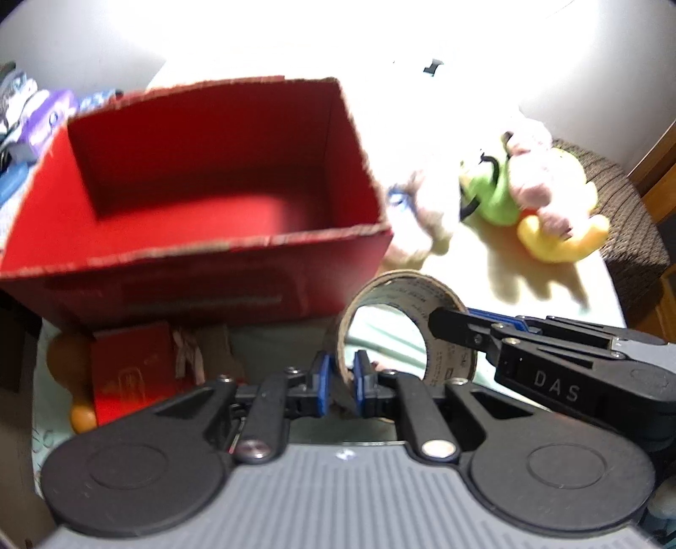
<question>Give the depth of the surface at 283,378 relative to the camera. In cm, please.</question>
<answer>10.0 cm</answer>
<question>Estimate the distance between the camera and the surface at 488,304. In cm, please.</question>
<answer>31.5 cm</answer>
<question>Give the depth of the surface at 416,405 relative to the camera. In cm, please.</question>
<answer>7.9 cm</answer>
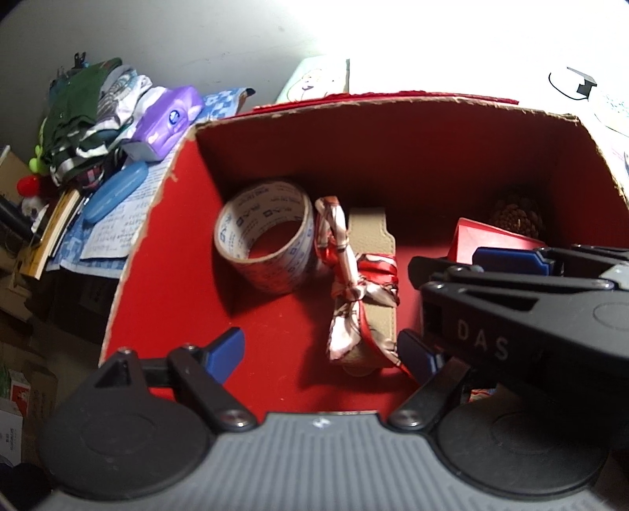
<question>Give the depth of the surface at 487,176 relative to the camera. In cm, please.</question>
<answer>20.0 cm</answer>
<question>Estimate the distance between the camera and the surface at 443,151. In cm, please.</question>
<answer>18.9 cm</answer>
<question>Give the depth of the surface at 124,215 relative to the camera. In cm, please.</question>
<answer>37.8 cm</answer>
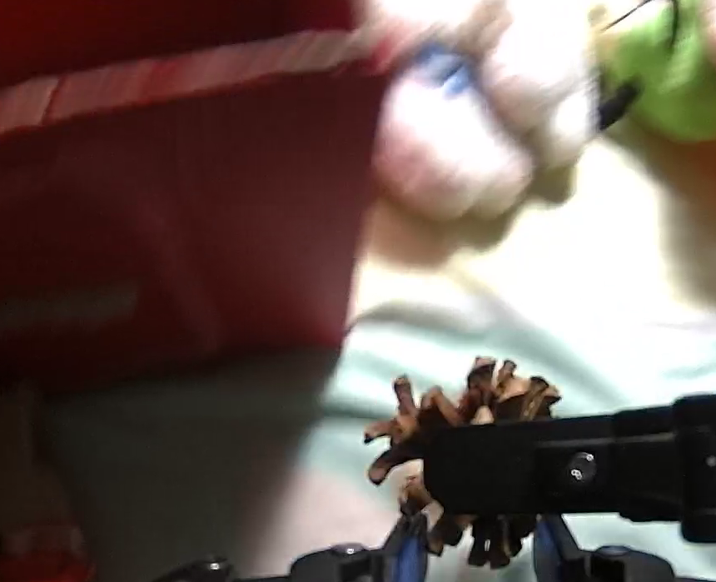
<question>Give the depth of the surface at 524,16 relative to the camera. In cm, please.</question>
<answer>21.4 cm</answer>
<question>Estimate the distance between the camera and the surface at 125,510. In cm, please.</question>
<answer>16.0 cm</answer>
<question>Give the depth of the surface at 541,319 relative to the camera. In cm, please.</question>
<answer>20.0 cm</answer>
